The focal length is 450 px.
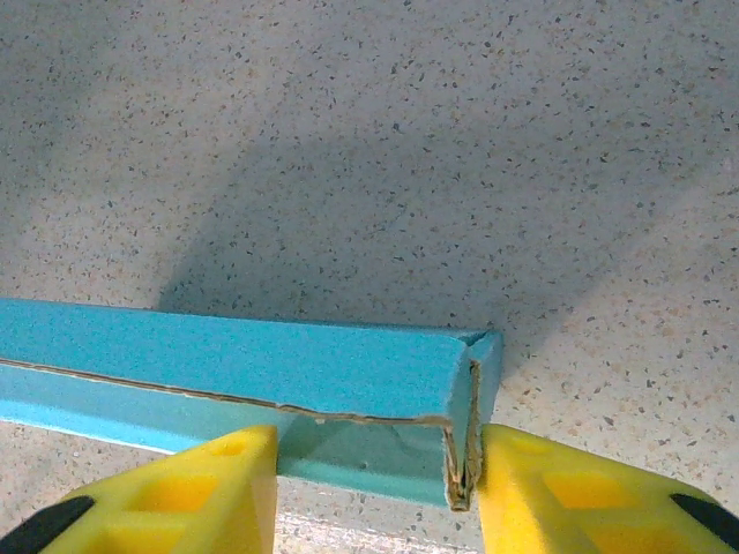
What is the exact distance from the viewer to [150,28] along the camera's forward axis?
289 millimetres

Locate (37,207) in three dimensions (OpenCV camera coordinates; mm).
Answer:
(-228, -51, 306)

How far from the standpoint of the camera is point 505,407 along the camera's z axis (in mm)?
205

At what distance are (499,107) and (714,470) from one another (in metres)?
0.180

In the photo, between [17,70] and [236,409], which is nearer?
[236,409]

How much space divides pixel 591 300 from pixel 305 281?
0.455ft

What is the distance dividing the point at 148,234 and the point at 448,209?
18.2 cm

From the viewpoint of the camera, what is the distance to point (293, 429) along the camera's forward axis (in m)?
0.084

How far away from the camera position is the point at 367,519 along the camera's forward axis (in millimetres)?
219

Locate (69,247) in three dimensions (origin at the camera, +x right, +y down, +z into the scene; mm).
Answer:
(-198, -22, 294)

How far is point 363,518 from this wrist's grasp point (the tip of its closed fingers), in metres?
0.151

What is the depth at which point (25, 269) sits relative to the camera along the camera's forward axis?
30.4cm

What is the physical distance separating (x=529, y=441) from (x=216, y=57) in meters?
0.280

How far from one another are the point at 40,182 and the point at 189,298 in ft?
0.497

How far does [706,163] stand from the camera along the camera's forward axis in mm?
189

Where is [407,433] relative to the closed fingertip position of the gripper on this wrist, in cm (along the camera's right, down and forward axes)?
(0.5, -0.9, -1.6)

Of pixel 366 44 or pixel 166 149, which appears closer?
pixel 366 44

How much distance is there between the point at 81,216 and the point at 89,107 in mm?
74

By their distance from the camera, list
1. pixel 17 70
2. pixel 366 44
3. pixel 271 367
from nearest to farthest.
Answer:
pixel 271 367, pixel 366 44, pixel 17 70

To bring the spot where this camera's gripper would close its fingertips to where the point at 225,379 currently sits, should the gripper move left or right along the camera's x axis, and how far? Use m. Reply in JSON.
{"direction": "left", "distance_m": 0.029}

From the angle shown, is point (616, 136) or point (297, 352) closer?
point (297, 352)

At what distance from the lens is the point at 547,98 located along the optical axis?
211 mm

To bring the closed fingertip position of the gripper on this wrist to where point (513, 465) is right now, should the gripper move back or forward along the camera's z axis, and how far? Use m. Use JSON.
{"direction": "back", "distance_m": 0.022}

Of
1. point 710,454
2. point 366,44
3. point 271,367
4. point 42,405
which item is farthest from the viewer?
point 366,44

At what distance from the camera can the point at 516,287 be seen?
0.208m

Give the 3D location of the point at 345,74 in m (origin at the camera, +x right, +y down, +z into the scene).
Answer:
(-0.014, -0.112, 0.244)

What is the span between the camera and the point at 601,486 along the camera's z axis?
0.069 meters
